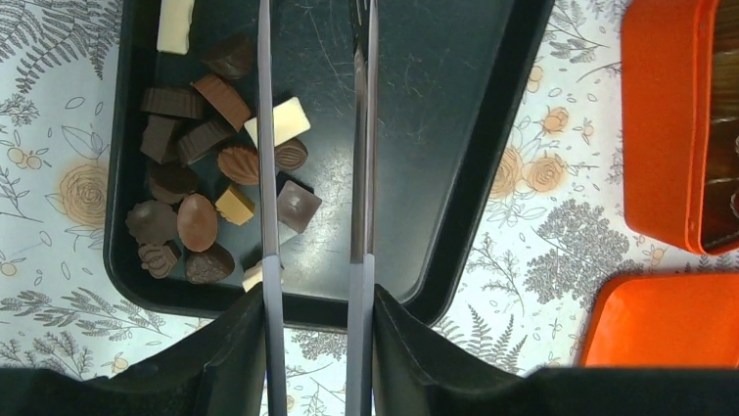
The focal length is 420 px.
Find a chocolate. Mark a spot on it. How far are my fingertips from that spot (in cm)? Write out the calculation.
Where the fingertips would meet: at (320, 289), depth ≈ 14.9 cm
Chocolate: at (195, 221), depth ≈ 26.6 cm
Forward = object depth - fingertip depth = 26.6 - 14.9 = 11.7 cm
Right of the fingertips ≈ -8.1 cm
Down from the fingertips ≈ -2.8 cm
Distance = √(forward² + right² + down²) = √(11.7² + (-8.1)² + (-2.8)²) = 14.5 cm
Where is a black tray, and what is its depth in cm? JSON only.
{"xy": [419, 143], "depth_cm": 29.2}
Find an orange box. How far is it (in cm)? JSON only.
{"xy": [657, 114], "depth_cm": 28.4}
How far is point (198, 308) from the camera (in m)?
0.281
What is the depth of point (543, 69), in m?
0.289
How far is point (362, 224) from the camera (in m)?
0.126
